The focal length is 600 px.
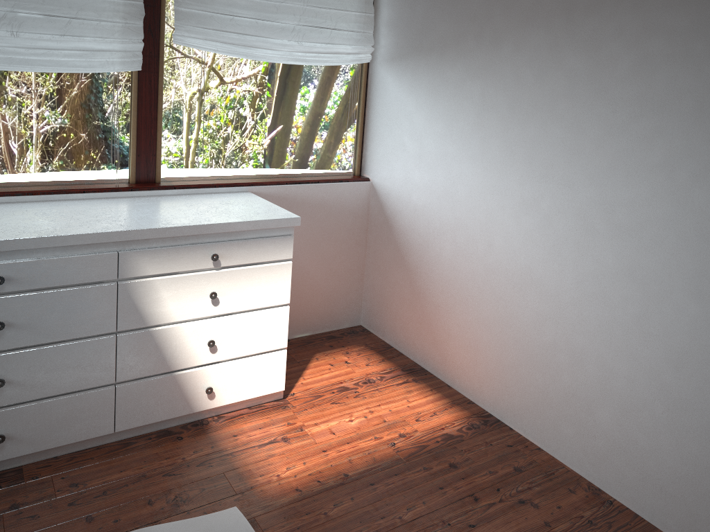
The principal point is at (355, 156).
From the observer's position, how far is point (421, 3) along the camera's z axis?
323 cm

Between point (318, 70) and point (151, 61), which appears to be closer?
point (151, 61)

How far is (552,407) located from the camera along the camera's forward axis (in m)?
2.54

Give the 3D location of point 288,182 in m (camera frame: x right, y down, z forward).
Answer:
(-0.37, 0.15, 3.35)

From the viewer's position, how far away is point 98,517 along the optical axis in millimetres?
2022

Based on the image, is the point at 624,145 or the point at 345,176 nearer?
the point at 624,145

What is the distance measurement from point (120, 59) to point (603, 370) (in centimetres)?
245

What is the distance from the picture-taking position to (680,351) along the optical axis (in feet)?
6.85

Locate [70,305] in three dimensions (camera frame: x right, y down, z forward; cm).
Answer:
(-105, 55, 223)

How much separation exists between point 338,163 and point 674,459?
2.20 m

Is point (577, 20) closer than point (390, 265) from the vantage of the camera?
Yes

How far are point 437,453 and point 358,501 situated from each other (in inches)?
18.1

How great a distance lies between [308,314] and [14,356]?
5.50 ft

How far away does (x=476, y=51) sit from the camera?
9.47 ft

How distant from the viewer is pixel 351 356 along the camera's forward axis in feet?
10.9

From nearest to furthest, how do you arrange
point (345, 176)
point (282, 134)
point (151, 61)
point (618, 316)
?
point (618, 316) < point (151, 61) < point (282, 134) < point (345, 176)

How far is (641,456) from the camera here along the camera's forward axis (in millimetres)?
2211

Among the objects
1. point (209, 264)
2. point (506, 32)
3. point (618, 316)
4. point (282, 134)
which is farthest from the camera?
point (282, 134)

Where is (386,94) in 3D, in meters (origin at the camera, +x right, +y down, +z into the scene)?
(0.18, -0.36, 3.50)

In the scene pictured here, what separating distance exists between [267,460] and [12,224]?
4.38 feet

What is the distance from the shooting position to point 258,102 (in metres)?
3.30

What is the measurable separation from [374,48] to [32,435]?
2.52m

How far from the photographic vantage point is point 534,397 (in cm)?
262
